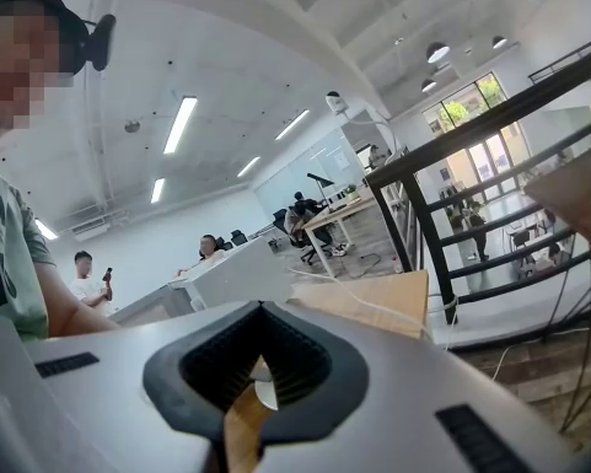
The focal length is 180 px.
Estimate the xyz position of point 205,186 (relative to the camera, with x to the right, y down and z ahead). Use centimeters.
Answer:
(-298.8, -167.4, 560.2)

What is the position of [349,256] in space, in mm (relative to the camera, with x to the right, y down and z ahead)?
(804, 296, 2784)

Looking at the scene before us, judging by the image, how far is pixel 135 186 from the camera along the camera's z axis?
3.925 metres

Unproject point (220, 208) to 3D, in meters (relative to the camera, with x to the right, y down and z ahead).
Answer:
(-2.538, -0.943, 5.922)

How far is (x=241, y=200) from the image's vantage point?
646.6 centimetres

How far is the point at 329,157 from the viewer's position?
17.407 ft

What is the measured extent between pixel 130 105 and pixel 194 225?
13.086 ft

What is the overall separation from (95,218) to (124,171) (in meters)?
1.558

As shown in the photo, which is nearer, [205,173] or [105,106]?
[105,106]

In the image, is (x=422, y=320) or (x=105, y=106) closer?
(x=422, y=320)

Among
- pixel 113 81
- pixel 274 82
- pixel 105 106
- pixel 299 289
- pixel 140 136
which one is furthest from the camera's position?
pixel 274 82

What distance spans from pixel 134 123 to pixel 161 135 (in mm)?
1830

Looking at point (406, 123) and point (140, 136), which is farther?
point (406, 123)

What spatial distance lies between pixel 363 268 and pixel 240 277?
6.463ft

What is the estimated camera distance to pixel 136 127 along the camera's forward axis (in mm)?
1520

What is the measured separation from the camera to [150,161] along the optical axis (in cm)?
342.9

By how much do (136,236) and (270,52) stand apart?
5.669 m

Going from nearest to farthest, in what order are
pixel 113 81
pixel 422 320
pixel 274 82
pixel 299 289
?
pixel 422 320, pixel 299 289, pixel 113 81, pixel 274 82

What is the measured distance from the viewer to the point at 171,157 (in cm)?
387.0

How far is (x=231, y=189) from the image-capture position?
6.334 m

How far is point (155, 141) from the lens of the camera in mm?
2926

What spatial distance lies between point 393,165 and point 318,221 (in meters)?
1.396

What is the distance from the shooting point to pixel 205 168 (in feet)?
18.249
